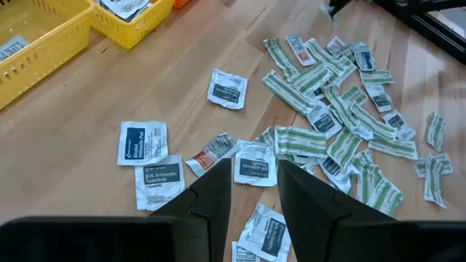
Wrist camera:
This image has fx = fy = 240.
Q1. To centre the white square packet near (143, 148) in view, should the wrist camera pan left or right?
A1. left

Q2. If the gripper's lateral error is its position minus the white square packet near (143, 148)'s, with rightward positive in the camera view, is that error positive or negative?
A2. positive

